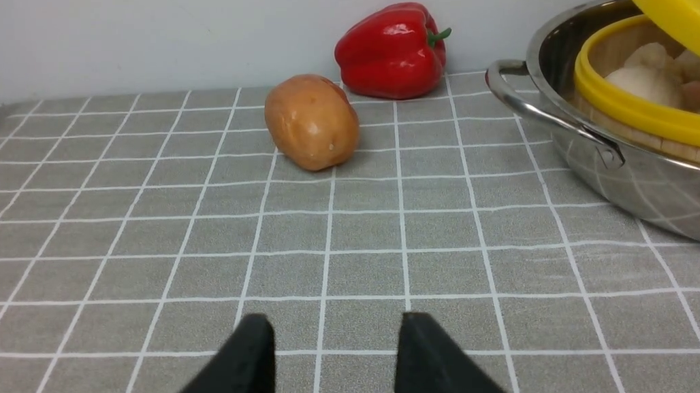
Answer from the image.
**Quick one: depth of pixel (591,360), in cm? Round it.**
30

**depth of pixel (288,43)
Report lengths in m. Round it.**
0.55

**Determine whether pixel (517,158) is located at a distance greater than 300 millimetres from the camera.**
Yes.

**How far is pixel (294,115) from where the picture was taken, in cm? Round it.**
42

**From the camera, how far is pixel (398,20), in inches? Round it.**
19

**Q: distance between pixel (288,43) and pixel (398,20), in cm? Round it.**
11

